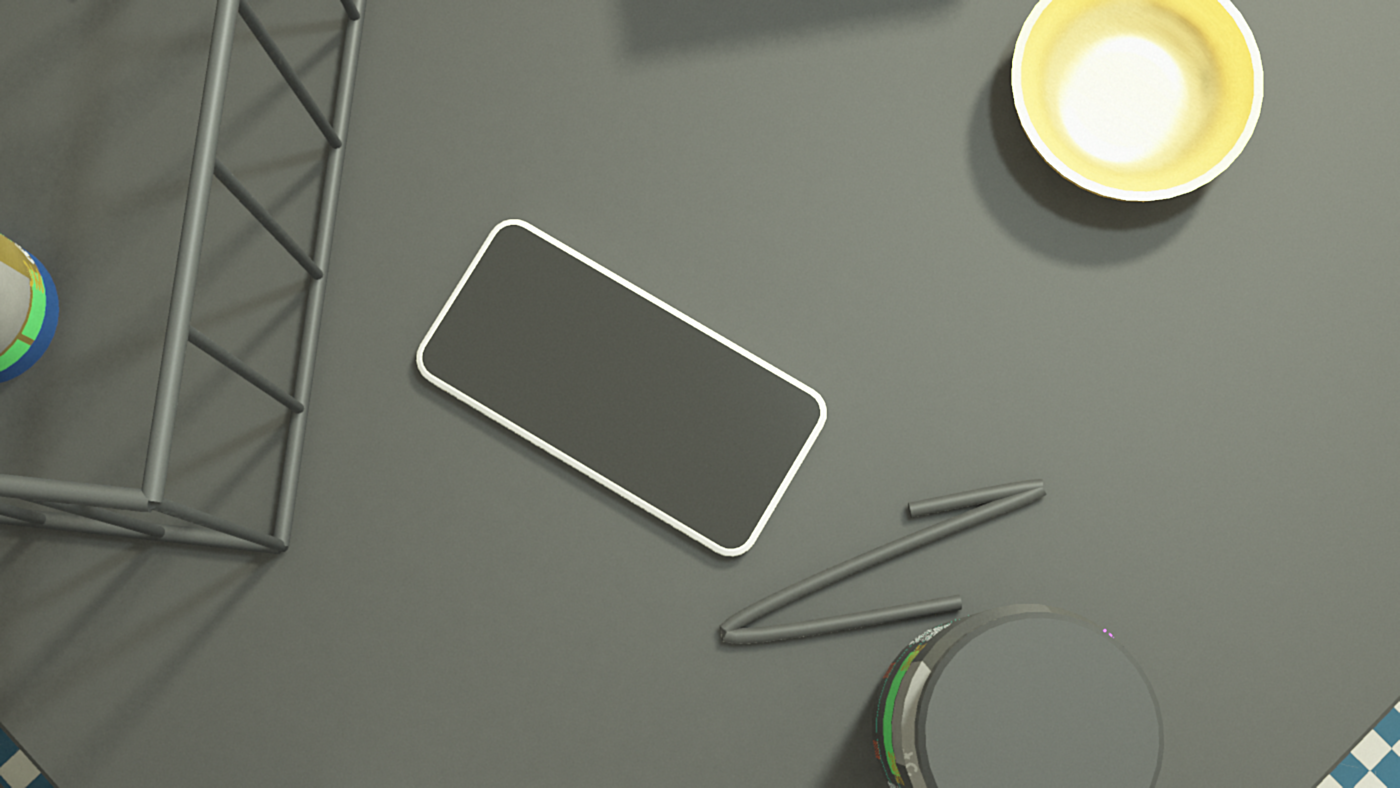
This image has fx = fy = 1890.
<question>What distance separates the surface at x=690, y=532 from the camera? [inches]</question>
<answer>approximately 27.7 inches</answer>
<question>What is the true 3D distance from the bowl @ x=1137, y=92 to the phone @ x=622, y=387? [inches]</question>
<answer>approximately 9.1 inches</answer>
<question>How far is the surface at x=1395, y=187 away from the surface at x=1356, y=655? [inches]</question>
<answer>approximately 7.1 inches</answer>
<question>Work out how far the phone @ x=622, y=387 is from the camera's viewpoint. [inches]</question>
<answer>approximately 28.1 inches</answer>
